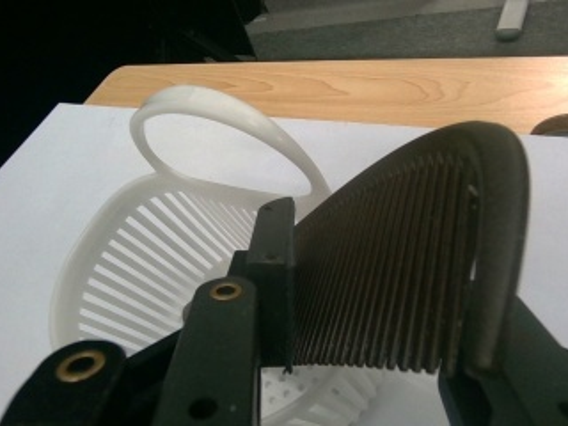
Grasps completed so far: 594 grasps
Compute the depth of point (45, 409) in camera coordinates. I need it in millimeters. Leave out the unit.
51

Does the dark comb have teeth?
Yes, many narrow teeth

Find the distance between the white slotted basket @ (142, 258) and the camera. I need it in millimeters. Leave out the unit.
209

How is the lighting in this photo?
The lighting is uneven, with the gripper and comb in shadow and the paper and table brighter.

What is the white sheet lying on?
A light wooden table

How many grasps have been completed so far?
594 grasps

